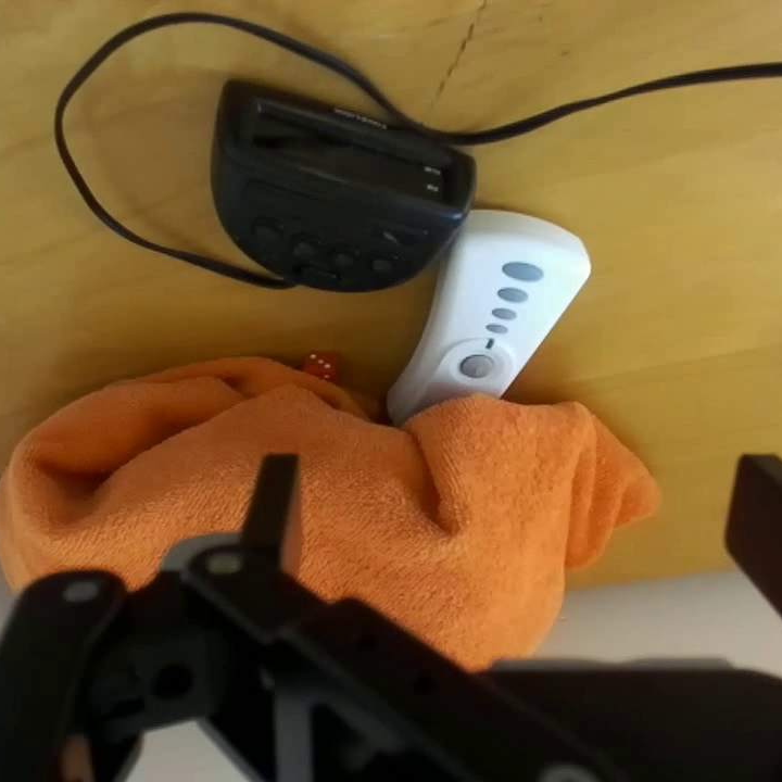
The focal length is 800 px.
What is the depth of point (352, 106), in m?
0.301
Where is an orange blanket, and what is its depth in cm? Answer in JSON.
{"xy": [407, 509], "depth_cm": 30.8}
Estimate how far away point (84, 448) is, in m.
0.354
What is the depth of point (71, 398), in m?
0.414
